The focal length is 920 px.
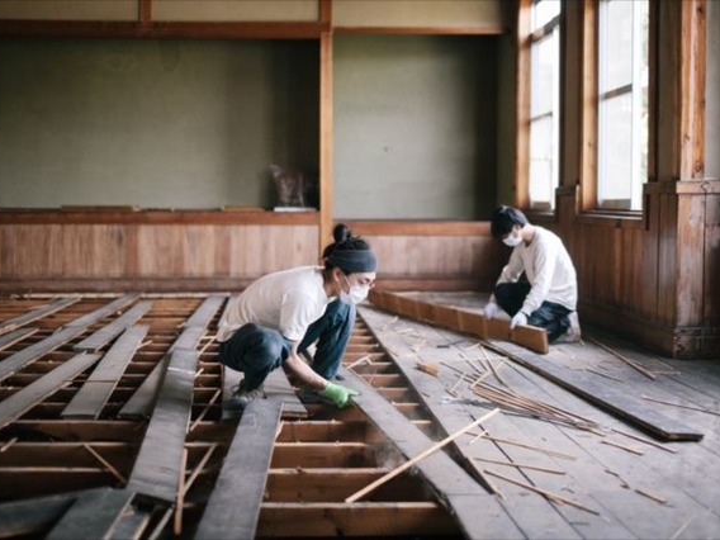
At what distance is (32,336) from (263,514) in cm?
377

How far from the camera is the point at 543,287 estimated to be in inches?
220

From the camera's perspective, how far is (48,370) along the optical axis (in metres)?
4.82

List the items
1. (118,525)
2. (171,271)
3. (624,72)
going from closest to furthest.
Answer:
1. (118,525)
2. (624,72)
3. (171,271)

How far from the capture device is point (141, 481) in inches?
110

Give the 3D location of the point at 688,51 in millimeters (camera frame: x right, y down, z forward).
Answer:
(1871, -1244, 5202)

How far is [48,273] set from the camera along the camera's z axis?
8692 mm

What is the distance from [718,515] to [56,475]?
206 cm

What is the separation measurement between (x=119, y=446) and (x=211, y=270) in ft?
18.2

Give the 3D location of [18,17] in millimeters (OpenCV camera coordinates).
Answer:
(-3182, -2355, 8561)

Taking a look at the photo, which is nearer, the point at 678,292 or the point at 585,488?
the point at 585,488

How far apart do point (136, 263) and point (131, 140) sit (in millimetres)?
1525

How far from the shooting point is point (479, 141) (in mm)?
9710

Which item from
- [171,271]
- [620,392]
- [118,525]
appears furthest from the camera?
[171,271]

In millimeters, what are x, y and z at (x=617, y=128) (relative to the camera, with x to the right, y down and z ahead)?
(1855, -1017, 6581)

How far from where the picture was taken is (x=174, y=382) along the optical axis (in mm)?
4268

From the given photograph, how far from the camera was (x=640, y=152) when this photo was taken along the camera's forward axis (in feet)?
20.7

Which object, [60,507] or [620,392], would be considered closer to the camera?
[60,507]

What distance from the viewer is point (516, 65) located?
874 centimetres

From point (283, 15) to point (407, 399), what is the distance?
532 cm

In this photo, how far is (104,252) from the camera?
28.6 ft

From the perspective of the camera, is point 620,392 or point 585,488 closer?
point 585,488

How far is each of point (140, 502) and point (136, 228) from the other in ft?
20.8
